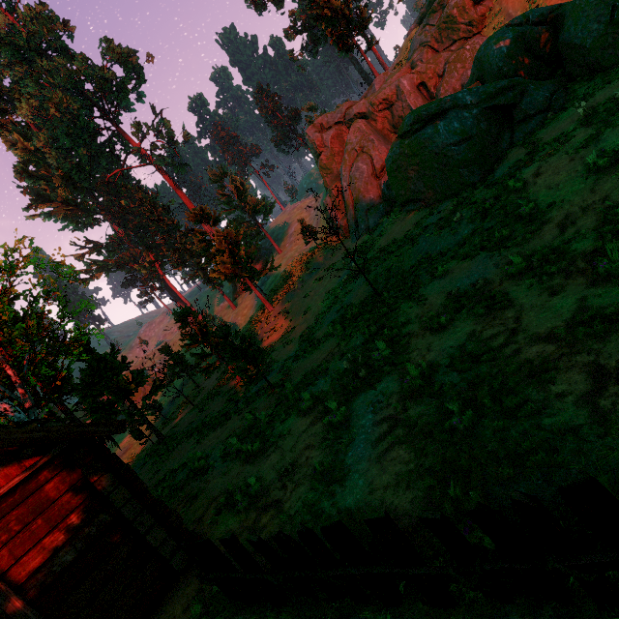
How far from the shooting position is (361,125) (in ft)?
89.0

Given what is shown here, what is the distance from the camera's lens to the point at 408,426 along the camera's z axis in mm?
5945

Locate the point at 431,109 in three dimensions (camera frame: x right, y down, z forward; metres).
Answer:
(6.53, -10.66, 16.52)

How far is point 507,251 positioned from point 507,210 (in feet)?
8.09

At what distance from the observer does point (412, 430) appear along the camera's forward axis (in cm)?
578

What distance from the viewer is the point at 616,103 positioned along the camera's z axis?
36.9ft

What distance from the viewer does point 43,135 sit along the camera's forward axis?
45.2 meters

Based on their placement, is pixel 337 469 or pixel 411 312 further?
pixel 411 312

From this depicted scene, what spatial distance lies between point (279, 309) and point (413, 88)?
70.6 ft

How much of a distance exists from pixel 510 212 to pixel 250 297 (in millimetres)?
41731

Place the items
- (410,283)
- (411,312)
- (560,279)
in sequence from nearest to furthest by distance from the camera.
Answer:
(560,279)
(411,312)
(410,283)

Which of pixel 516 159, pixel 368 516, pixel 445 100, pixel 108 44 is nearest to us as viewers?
pixel 368 516

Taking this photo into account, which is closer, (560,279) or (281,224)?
(560,279)

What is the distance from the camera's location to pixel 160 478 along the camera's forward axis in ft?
43.7

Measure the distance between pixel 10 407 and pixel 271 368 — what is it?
11761mm

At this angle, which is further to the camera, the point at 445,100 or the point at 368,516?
the point at 445,100

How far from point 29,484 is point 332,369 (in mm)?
8191

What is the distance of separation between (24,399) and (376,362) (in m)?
15.9

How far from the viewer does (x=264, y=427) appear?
34.4 ft

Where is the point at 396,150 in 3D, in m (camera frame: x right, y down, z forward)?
(5.48, -10.06, 19.58)

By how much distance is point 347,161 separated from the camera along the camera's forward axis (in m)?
27.5

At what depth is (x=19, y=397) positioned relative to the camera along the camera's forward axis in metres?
14.2

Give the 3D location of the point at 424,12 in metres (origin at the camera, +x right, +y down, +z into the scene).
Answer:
(10.13, -26.29, 27.36)
